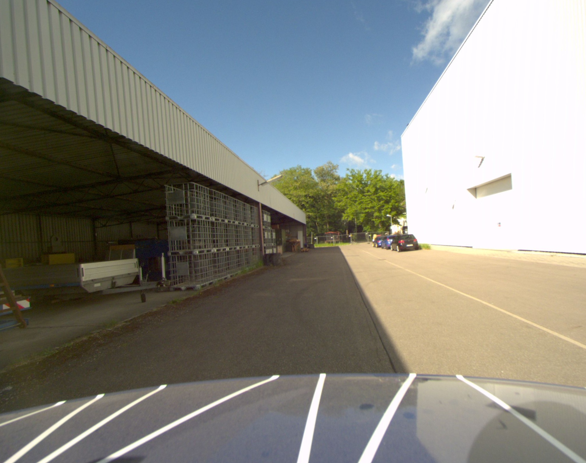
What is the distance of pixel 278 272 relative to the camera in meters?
13.7

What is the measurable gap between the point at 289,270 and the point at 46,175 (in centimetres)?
1119

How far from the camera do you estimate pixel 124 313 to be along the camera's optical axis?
7.09 metres

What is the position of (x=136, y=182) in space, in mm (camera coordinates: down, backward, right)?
(-2495, -15106, -7986)

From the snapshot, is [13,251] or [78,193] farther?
[13,251]

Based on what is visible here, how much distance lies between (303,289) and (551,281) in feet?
24.0

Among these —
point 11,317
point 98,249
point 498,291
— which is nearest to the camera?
point 11,317

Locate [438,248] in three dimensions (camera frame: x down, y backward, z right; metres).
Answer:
(1.45, -21.42, 12.65)

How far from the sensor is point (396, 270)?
11975 mm

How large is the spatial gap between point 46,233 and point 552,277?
2677cm

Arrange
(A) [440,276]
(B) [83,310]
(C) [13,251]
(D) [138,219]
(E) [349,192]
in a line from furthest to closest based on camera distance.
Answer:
(E) [349,192] → (D) [138,219] → (C) [13,251] → (A) [440,276] → (B) [83,310]

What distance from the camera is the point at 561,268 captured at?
8.21m

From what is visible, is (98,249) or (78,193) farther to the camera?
(98,249)

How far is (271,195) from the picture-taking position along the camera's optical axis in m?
19.5

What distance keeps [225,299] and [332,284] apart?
12.0 ft

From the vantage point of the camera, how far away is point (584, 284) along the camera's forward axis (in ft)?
19.7

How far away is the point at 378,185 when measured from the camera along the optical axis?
49441mm

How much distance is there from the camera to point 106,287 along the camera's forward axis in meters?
7.54

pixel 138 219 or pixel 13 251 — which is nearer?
pixel 13 251

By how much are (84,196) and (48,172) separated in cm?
213

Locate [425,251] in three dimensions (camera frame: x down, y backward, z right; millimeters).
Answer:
(1584, -19980, 10638)

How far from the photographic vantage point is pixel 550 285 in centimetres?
631

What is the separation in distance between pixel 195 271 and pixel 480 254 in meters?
15.3
